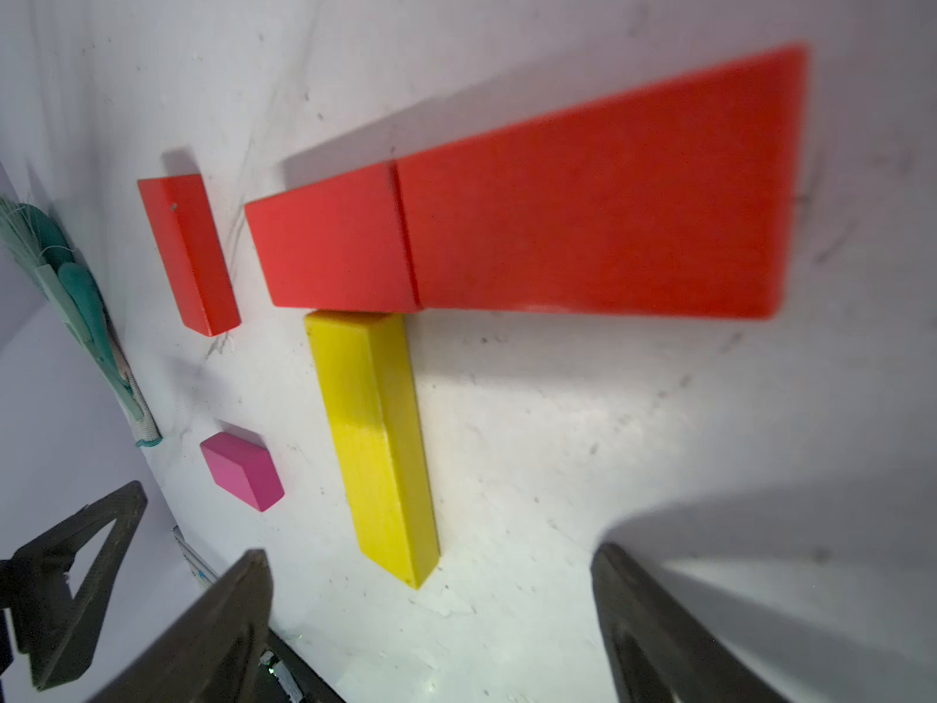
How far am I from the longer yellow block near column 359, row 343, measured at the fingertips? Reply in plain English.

Close to 0.055 m.

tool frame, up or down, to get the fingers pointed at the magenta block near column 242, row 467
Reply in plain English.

For pointing at the magenta block near column 242, row 467, the required vertical shift in the end effector's frame is down.

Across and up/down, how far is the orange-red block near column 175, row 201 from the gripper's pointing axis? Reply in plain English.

The alignment correction needed for the orange-red block near column 175, row 201 in the gripper's own frame is 0.097 m left and 0.066 m up.

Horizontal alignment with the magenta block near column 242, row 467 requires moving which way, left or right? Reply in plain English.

Left.

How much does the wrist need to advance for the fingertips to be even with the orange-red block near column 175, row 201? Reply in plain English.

0.092 m forward.

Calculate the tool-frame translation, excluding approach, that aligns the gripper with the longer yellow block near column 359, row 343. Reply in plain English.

The gripper should go 0.019 m left and 0.041 m up.

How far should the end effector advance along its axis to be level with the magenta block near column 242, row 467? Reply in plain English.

It's 0.092 m.

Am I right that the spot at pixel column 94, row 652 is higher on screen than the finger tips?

No.

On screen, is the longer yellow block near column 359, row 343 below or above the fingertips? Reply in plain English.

In the picture, the longer yellow block near column 359, row 343 is above the fingertips.

